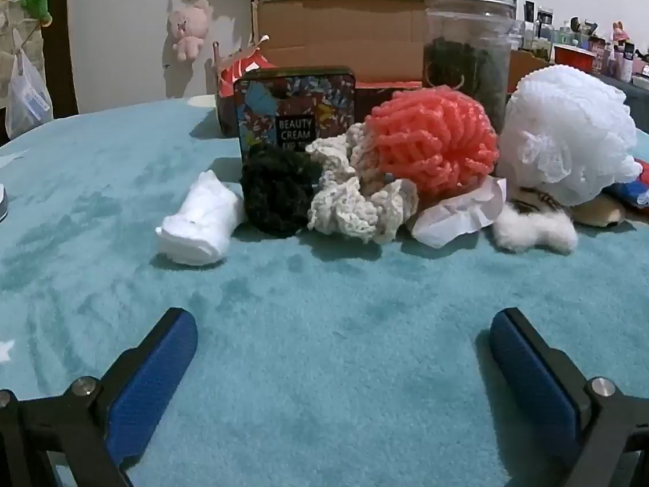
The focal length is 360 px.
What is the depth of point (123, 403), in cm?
6.0
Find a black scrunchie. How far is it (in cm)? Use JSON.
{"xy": [279, 188], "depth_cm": 15.1}
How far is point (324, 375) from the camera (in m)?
0.094
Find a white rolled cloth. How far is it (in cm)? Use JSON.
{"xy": [197, 222], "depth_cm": 13.3}
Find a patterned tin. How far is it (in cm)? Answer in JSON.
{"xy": [296, 109], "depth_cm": 18.5}
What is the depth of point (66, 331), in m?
0.097
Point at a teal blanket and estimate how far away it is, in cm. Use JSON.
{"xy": [342, 359], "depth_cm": 9.9}
